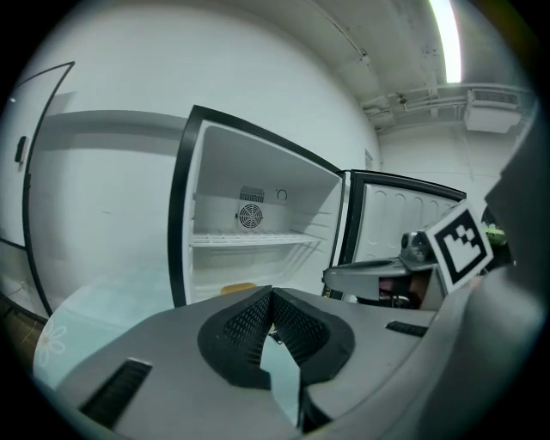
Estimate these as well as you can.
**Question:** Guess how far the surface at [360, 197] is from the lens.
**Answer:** Somewhere near 31.0 centimetres.

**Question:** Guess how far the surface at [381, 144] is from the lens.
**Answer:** Somewhere near 191.8 centimetres.

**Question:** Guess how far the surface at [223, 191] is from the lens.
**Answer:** Somewhere near 37.4 centimetres.

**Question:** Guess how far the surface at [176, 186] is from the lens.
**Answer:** Somewhere near 14.8 centimetres.

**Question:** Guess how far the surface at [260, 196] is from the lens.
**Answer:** Somewhere near 44.5 centimetres.

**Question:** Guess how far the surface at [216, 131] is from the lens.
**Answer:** Somewhere near 17.1 centimetres.

